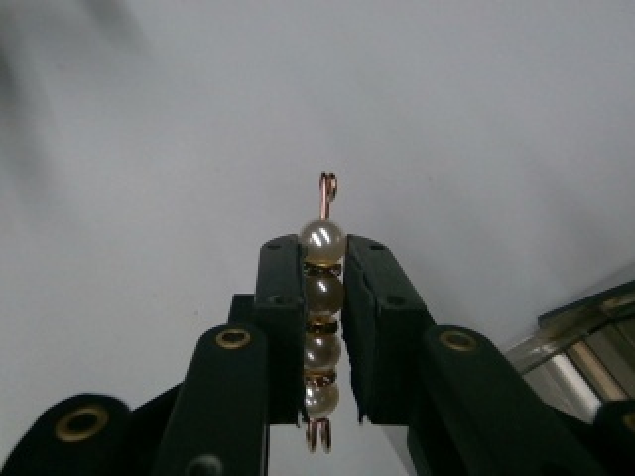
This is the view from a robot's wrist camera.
How much distance separates the camera from the box at 632,318?
0.142 m
Work out which of the pearl pin at 320,298 and the spot at 102,149 is closer to the camera.
the pearl pin at 320,298
Check whether the distance from the camera to the spot at 534,338 exceeds 0.1 m.
yes
From where the camera sits, does the spot at 362,439 lie nearer than the spot at 104,191?
yes
Guess how far the spot at 88,141 is from the lens.
0.227 m
How far away from the viewer does the spot at 530,365 sit?
0.180 m
